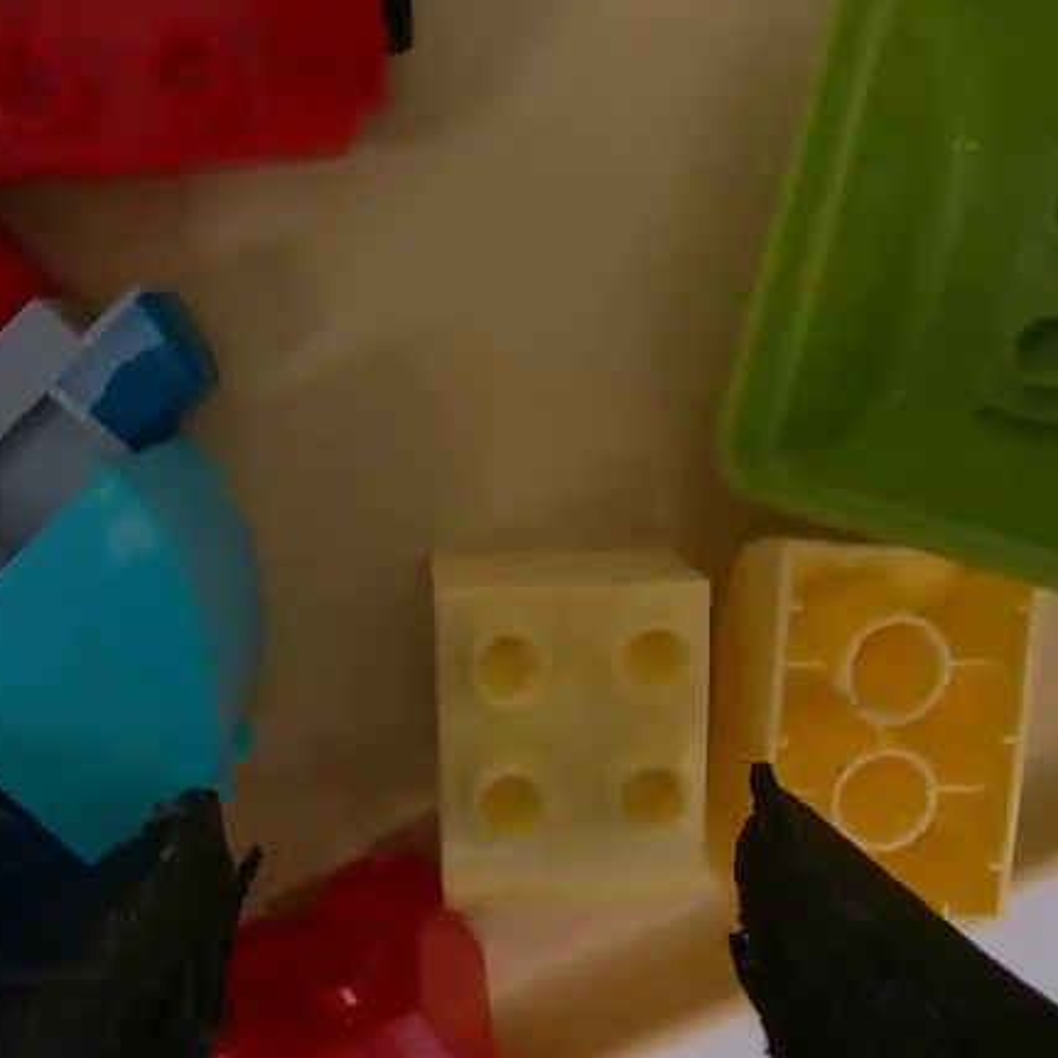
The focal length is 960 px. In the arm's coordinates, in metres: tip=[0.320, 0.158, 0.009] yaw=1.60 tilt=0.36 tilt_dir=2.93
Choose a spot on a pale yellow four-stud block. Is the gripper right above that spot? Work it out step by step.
Pale yellow four-stud block: pixel (570, 722)
Where the gripper would land: (465, 772)
Error right in the image ≈ 0.012 m
Error up in the image ≈ 0.006 m
Image right, in the arm's axes = (cos(yaw), sin(yaw)) = (cos(1.60), sin(1.60)) = (-0.029, 1.000)
Image up, in the arm's axes = (-sin(yaw), cos(yaw)) = (-1.000, -0.029)
Move = error right × image right + error up × image up = 0.012 × (-0.029, 1.000) + 0.006 × (-1.000, -0.029) = (-0.006, 0.012) m
New position = tip + move = (0.320, 0.158) + (-0.006, 0.012) = (0.314, 0.170) m
Length of the move = √((-0.006)² + 0.012²) = 0.013 m
Lined up (within 0.02 m)? 0.013 < 0.02, so yes
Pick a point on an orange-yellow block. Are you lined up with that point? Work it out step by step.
Orange-yellow block: pixel (889, 722)
Where the gripper would land: (465, 772)
Error right in the image ≈ 0.051 m
Error up in the image ≈ 0.005 m
Image right, in the arm's axes = (cos(yaw), sin(yaw)) = (cos(1.60), sin(1.60)) = (-0.029, 1.000)
Image up, in the arm's axes = (-sin(yaw), cos(yaw)) = (-1.000, -0.029)
Move = error right × image right + error up × image up = 0.051 × (-0.029, 1.000) + 0.005 × (-1.000, -0.029) = (-0.006, 0.051) m
New position = tip + move = (0.320, 0.158) + (-0.006, 0.051) = (0.314, 0.209) m
Length of the move = √((-0.006)² + 0.051²) = 0.051 m
Lined up (within 0.02 m)? 0.051 ≥ 0.02, so no
